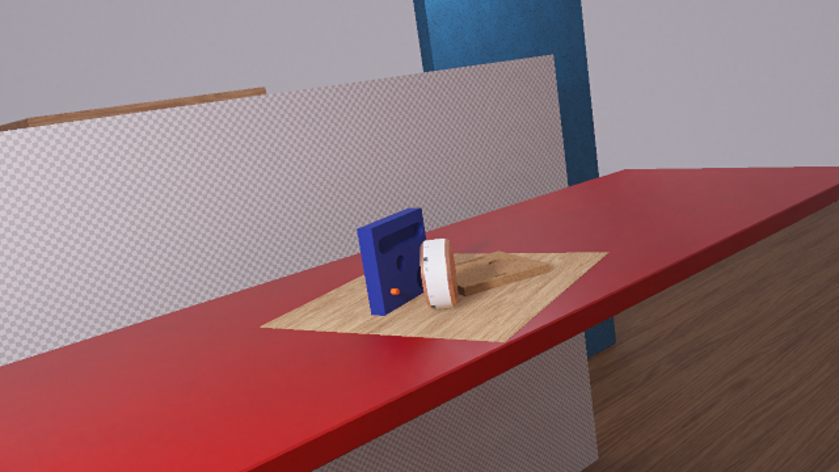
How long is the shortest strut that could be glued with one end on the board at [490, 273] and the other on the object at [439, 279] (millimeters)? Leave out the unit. 11
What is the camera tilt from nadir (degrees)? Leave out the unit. 79
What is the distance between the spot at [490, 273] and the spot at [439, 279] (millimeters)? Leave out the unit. 146
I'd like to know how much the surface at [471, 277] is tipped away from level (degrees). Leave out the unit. 0
